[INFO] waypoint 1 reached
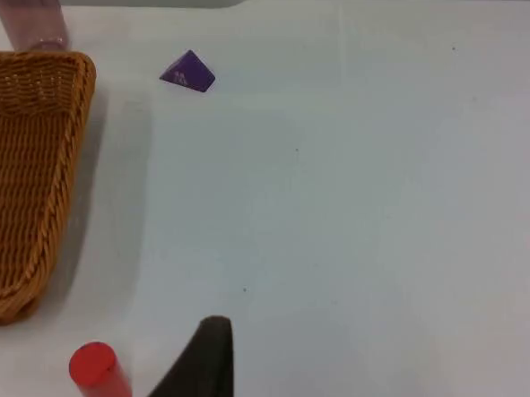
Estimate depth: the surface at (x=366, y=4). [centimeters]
Roughly 72.2cm from the viewpoint.
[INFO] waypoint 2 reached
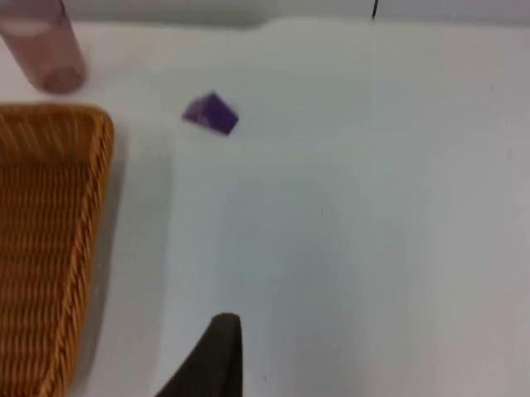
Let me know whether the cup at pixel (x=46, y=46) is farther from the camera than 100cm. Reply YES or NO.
NO.
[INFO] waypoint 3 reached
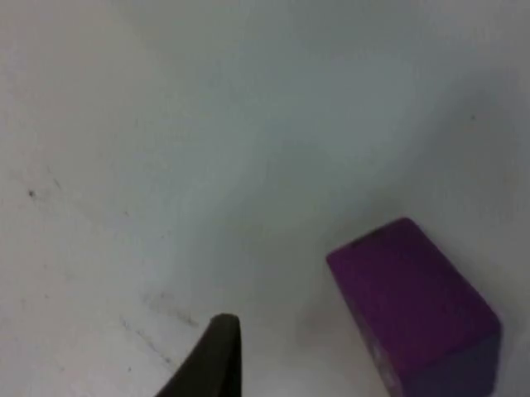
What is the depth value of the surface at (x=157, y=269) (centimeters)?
I'd say 15.1cm.
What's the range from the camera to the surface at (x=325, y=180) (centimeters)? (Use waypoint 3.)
It's roughly 15.7cm from the lens.
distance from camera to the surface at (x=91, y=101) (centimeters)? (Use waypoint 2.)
The depth is 56.8cm.
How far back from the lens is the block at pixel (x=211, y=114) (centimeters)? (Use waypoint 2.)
The camera is 53.4cm from the block at pixel (x=211, y=114).
